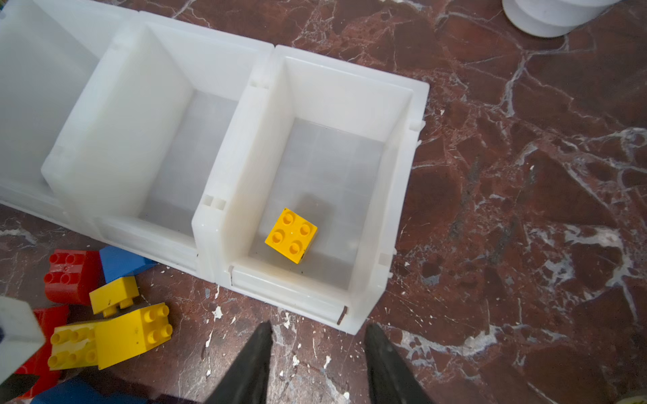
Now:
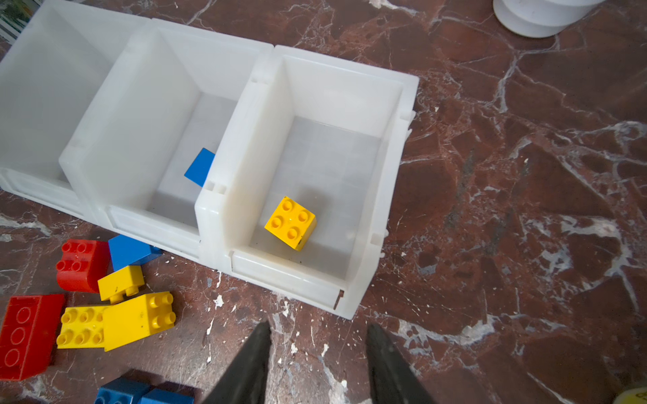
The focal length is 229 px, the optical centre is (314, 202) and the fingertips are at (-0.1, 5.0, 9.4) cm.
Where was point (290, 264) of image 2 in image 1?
[292, 276]
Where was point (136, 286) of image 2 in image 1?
[130, 298]
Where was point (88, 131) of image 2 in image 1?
[73, 138]
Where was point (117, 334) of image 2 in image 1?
[111, 350]
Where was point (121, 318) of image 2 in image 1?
[115, 335]
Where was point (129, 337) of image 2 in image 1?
[124, 354]
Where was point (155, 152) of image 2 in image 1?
[147, 157]
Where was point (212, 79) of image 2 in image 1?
[207, 77]
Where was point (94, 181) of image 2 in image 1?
[81, 192]
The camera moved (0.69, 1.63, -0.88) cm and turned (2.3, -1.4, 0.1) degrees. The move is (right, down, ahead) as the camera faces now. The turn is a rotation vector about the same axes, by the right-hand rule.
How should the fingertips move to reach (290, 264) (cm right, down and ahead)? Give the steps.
Same point in image 1: (292, 276)
Lens distortion: small
Corrected for the turn = (292, 276) rotated by (-2.3, 1.4, -0.1) degrees = (298, 286)
Disparity in y = 286 − 264 = 22 px
Pixels from centre = 286 − 202 = 84 px
Depth = (focal length × move down − pixels from centre × move ahead) / disparity = (229 × 1.63 − 84 × (-0.88)) / 22 = (373.27 − (-73.92)) / 22 = 447.19 / 22 = 20.3 cm
Right of the camera ≈ -2.1 cm
Down from the camera ≈ 5.1 cm
From the fingertips = (right, down, depth) − fingertips = (-2.1, 5.1, 20.3) − (-0.1, 5.0, 9.4) = (-2.0, 0.1, 10.9) cm
If I closed now, would that point be between the fingertips? no
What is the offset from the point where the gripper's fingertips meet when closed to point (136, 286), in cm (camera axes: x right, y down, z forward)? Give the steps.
Same point in image 1: (130, 298)
Lens distortion: small
Corrected for the turn = (130, 298) rotated by (-2.3, 1.4, -0.1) degrees = (136, 307)
Disparity in y = 307 − 286 = 21 px
Pixels from centre = 307 − 202 = 105 px
Depth = (focal length × move down − pixels from centre × move ahead) / disparity = (229 × 1.63 − 105 × (-0.88)) / 21 = (373.27 − (-92.4)) / 21 = 465.67 / 21 = 22.2 cm
Right of the camera ≈ -17.3 cm
Down from the camera ≈ 7.6 cm
From the fingertips = (right, down, depth) − fingertips = (-17.3, 7.6, 22.2) − (-0.1, 5.0, 9.4) = (-17.2, 2.6, 12.8) cm
If I closed now, would that point be between the fingertips? no
